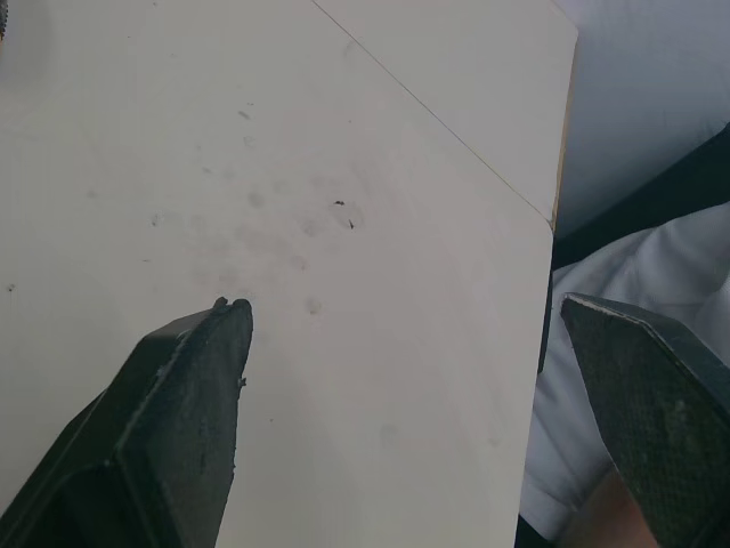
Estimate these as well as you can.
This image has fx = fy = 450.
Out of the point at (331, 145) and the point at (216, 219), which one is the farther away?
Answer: point at (331, 145)
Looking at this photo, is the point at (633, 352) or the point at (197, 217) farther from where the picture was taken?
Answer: point at (197, 217)
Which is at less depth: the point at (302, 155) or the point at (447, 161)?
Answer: point at (302, 155)
